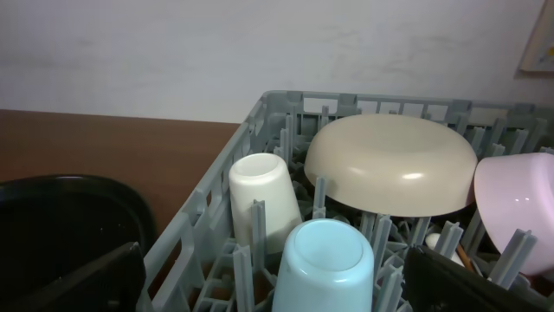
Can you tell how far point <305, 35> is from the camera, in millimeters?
549 millimeters
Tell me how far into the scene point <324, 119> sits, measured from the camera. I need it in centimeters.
49.9 centimeters
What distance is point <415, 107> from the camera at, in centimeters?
50.9 centimeters
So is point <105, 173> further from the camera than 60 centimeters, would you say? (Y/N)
N
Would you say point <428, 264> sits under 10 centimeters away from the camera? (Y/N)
Y
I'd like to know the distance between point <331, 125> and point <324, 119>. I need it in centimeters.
13.7 centimeters
